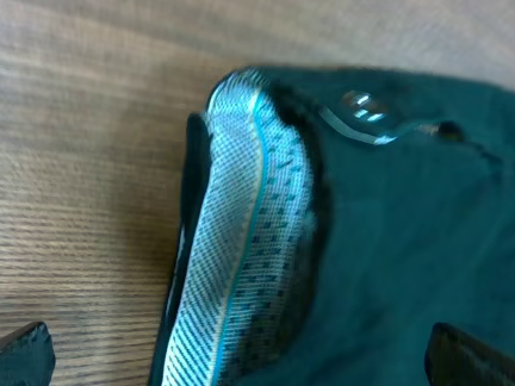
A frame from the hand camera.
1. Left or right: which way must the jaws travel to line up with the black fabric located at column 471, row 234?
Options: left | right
right
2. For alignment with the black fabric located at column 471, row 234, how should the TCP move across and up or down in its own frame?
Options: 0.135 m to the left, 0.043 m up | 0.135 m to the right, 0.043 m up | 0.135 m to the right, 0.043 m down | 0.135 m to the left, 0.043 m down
0.135 m to the right, 0.043 m down
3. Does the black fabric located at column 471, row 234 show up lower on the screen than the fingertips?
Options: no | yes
no
